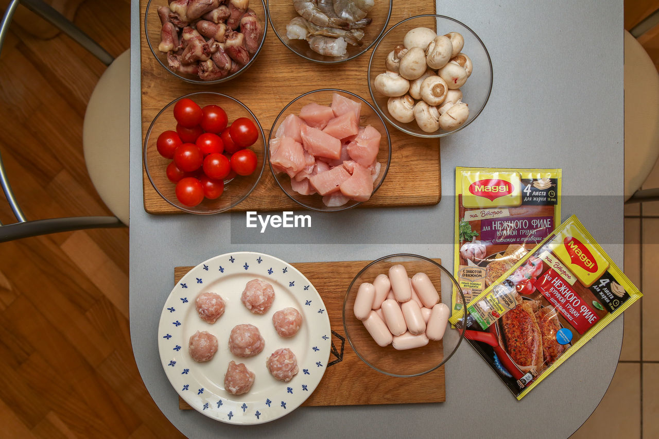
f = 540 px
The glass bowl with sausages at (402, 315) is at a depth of 634 mm.
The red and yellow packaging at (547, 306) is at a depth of 670 mm.
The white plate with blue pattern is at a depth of 670 mm.
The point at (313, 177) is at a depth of 619 mm.
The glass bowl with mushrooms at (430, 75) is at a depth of 632 mm.
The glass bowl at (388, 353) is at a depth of 649 mm.
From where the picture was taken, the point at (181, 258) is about 668 mm away.
